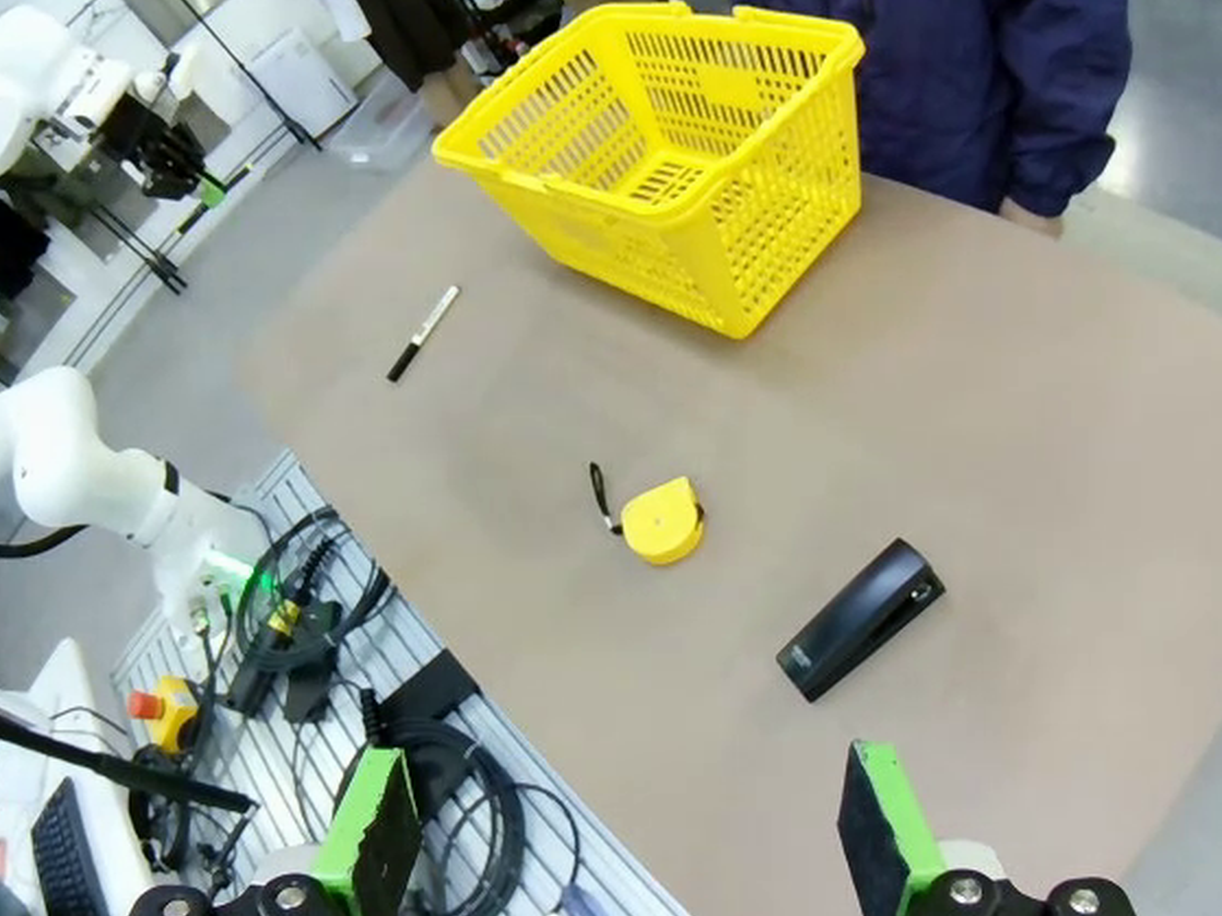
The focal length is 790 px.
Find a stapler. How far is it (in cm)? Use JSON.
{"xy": [895, 584], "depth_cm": 46.7}
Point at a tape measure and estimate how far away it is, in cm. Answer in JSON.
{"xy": [663, 519], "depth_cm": 59.3}
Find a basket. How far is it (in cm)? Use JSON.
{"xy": [672, 147], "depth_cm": 82.4}
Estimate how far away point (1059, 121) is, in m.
0.576
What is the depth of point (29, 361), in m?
3.357
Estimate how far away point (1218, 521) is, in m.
0.429
